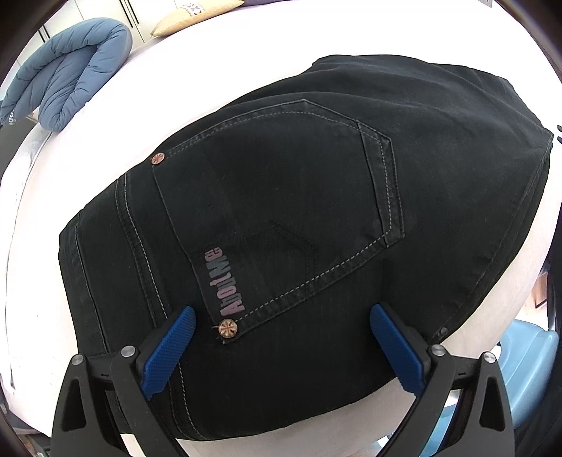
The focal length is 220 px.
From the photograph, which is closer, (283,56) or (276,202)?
(276,202)

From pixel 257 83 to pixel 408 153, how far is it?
0.22 meters

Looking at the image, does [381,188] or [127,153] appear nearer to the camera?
[381,188]

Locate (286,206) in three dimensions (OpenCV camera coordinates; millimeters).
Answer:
(4, -21, 140)

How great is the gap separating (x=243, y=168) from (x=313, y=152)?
0.174 feet

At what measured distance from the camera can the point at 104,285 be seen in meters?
0.14

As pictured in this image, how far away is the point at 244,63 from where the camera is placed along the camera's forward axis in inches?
10.73

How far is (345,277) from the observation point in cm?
12.4

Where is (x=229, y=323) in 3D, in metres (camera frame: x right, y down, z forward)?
(-0.031, 0.052, 0.124)

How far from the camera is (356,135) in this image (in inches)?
5.89

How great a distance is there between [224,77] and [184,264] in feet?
0.97

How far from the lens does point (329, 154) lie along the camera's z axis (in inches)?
5.81

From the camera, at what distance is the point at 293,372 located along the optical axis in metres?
0.11

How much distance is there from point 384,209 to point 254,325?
0.366 feet

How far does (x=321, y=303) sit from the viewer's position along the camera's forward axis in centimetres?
12.3

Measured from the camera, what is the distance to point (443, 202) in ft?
0.41

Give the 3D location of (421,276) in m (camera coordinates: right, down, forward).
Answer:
(0.091, 0.024, 0.116)

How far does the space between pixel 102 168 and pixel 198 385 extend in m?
0.32

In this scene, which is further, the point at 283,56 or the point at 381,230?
the point at 283,56

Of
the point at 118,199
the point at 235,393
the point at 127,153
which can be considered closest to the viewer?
the point at 235,393

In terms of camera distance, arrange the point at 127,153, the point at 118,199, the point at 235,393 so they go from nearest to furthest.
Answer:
the point at 235,393 < the point at 118,199 < the point at 127,153

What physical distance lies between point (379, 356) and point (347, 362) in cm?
2.1

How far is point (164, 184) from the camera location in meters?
0.16
